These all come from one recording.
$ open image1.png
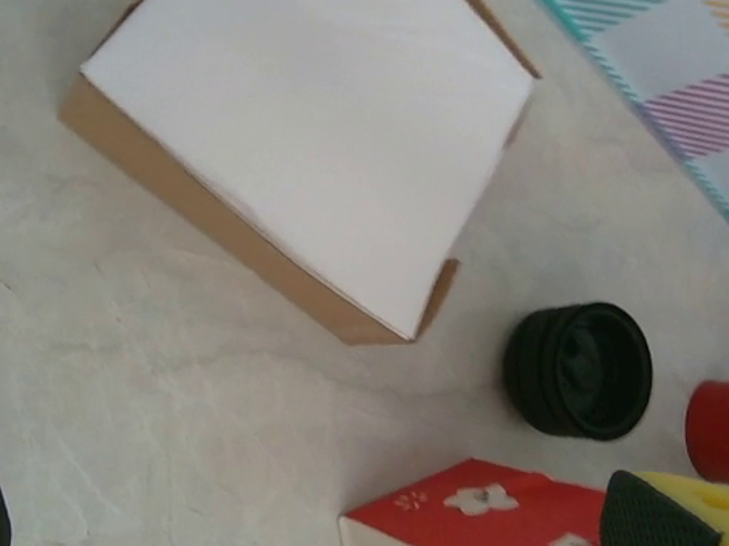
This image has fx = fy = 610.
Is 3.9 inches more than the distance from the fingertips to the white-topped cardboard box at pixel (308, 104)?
No

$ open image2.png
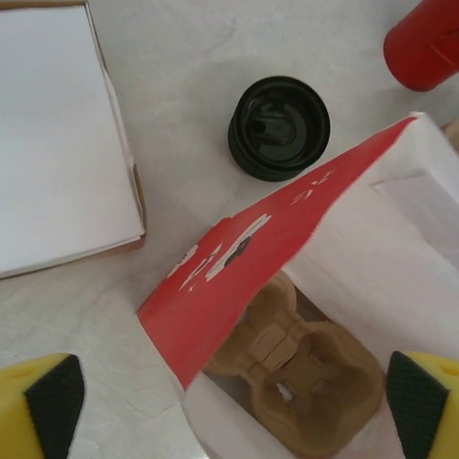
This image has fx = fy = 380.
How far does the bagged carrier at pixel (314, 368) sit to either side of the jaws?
Right: 3.0 inches

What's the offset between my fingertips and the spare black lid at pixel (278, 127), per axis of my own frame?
Right: 1.7 inches; up: 0.2 inches; forward: 11.6 inches

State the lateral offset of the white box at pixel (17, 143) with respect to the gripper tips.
Left: 6.3 inches

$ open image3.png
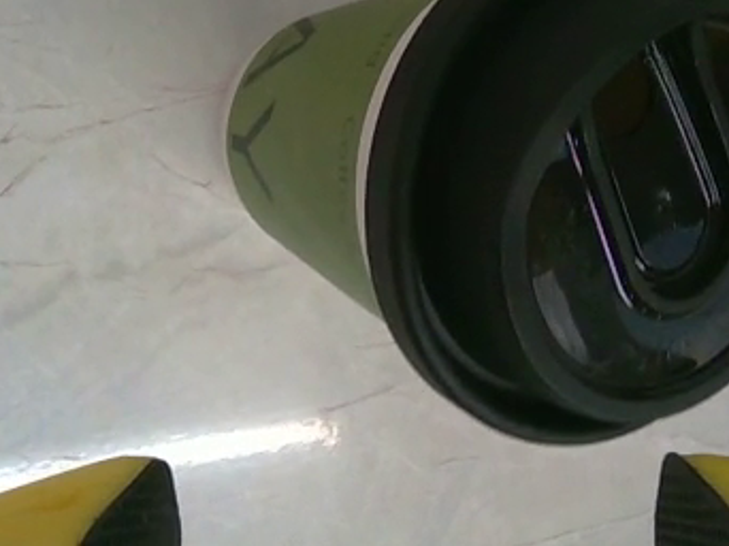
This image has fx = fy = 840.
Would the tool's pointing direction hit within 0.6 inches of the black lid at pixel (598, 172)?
No

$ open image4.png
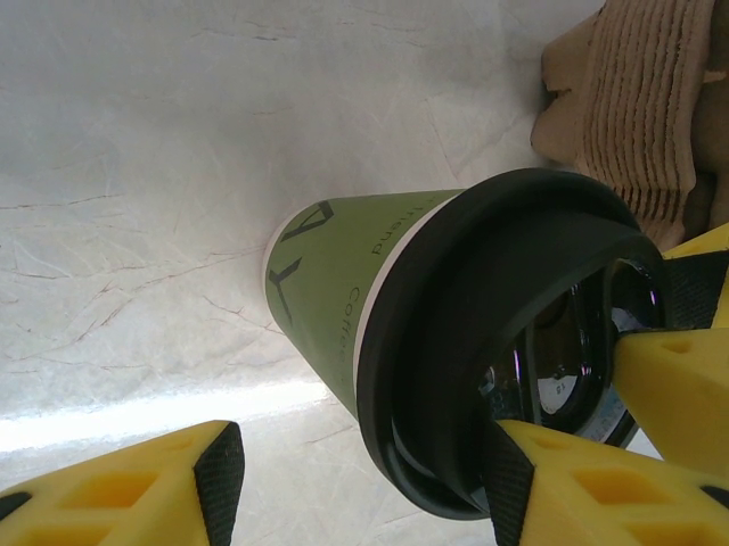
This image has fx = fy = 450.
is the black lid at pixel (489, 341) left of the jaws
No

